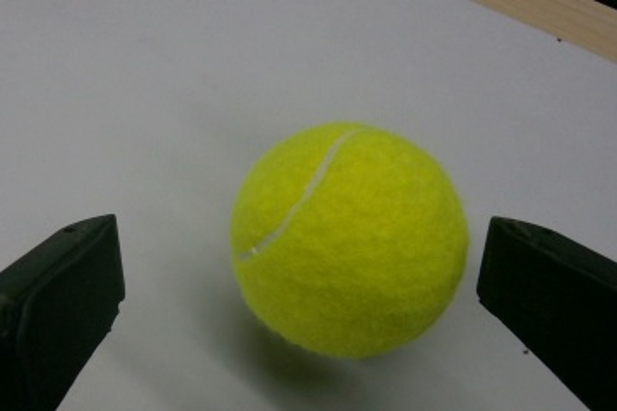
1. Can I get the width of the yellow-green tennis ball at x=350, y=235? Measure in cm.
The yellow-green tennis ball at x=350, y=235: about 5.8 cm.
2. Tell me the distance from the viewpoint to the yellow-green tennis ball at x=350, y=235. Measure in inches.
Approximately 3.3 in.
